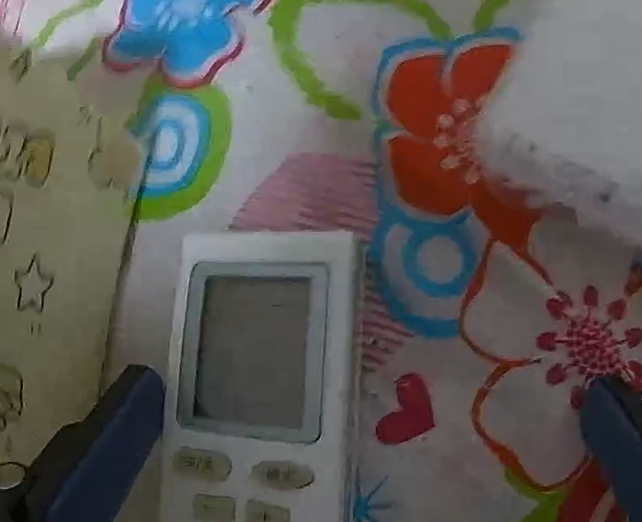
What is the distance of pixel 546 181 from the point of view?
4.18 inches

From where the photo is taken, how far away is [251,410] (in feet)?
0.35

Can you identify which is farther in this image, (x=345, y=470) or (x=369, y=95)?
(x=369, y=95)

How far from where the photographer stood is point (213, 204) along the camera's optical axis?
147mm

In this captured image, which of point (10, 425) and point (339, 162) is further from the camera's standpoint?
point (339, 162)

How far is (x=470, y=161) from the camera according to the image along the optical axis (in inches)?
5.21

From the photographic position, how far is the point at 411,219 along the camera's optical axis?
0.13 metres

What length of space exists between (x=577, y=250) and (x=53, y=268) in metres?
0.13

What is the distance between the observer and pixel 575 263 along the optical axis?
118mm

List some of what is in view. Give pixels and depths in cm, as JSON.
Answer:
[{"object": "white remote control", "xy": [256, 463], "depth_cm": 10.4}]

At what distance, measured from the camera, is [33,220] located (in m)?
0.11

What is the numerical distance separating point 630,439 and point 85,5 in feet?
0.85

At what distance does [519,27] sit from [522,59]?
4.6cm

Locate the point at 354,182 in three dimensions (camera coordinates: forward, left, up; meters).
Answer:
(0.138, -0.009, 0.022)

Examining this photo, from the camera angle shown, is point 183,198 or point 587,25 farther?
point 183,198

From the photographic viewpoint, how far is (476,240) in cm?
12.6

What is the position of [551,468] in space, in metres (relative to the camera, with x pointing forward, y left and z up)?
(0.105, -0.054, -0.051)

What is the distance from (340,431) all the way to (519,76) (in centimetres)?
9.0
